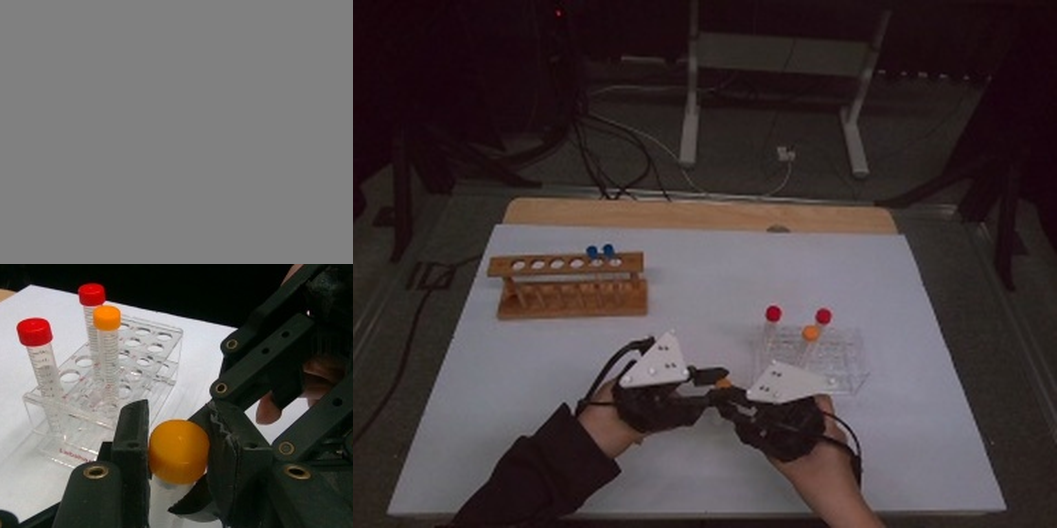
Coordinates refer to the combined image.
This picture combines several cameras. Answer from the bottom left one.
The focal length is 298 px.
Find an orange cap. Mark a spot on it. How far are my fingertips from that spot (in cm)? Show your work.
Where the fingertips would meet: at (177, 433), depth ≈ 11.2 cm
Orange cap: at (178, 453), depth ≈ 8.5 cm
Ahead = object depth − fingertip depth = 8.5 − 11.2 = -2.7 cm
Right of the fingertips ≈ -0.2 cm
Down from the fingertips ≈ 0.4 cm
Straight-line distance = √(ahead² + right² + down²) = √((-2.7)² + (-0.2)² + 0.4²) = 2.7 cm
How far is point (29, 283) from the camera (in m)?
1.384
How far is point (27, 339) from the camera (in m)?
0.189
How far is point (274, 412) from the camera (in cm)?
14.9
